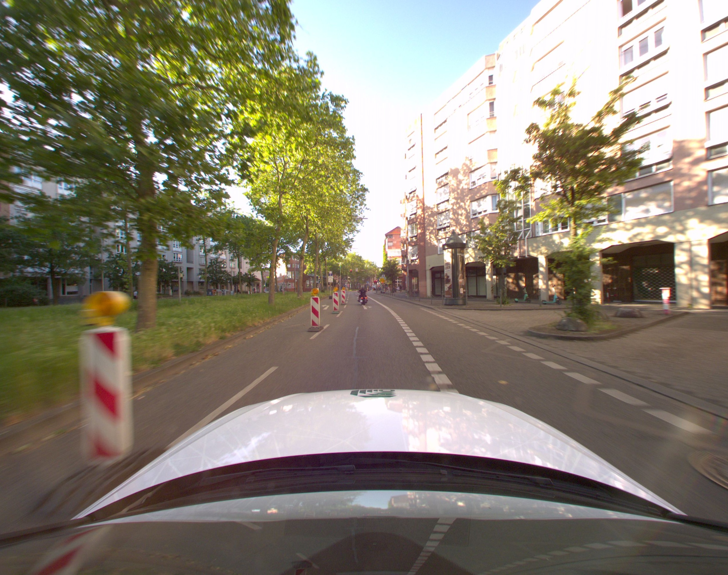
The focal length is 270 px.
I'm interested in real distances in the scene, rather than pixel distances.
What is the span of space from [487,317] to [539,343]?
5682 millimetres

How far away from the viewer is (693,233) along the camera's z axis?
507 inches

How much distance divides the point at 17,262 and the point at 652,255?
47.9 metres

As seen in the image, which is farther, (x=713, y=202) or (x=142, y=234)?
(x=713, y=202)

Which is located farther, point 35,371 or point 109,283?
point 109,283

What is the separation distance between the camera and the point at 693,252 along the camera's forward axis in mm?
12911

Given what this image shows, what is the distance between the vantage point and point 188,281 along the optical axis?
6133cm

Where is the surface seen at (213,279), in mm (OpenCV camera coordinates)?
(-35707, -1396, 62505)

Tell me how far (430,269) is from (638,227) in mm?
17559

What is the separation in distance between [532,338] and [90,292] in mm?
60306

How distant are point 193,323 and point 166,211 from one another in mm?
3790

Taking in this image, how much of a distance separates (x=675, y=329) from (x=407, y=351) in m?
8.47

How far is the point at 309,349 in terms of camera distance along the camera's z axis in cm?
683

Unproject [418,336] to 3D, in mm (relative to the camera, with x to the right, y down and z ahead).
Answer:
(1528, 1545, 8443)

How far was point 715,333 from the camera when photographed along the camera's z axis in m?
7.44

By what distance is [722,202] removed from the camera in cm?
1219

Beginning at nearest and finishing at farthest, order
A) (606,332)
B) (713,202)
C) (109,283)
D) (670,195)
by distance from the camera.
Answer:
1. (606,332)
2. (713,202)
3. (670,195)
4. (109,283)

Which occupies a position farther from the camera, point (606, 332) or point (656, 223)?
point (656, 223)

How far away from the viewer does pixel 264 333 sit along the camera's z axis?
9.15m

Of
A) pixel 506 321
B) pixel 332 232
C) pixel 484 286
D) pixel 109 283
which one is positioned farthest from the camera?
pixel 109 283

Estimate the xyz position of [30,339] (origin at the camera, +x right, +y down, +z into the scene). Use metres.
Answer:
(-7.41, 1.16, 5.96)

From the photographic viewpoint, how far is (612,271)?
1765 centimetres

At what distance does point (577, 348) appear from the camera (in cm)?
648
